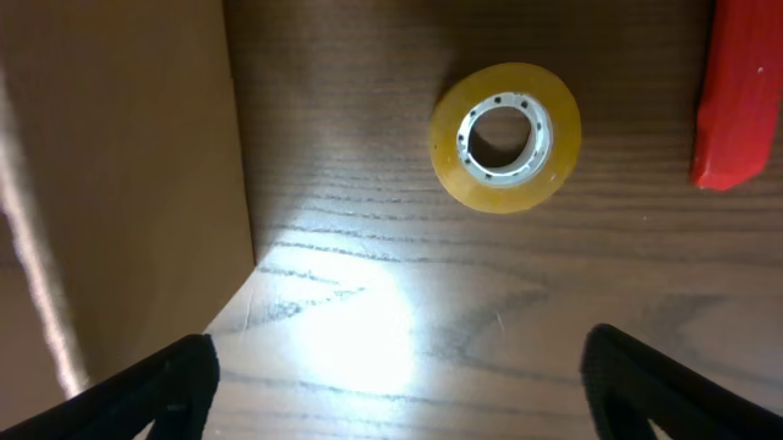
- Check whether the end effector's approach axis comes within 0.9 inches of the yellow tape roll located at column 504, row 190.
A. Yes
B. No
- B
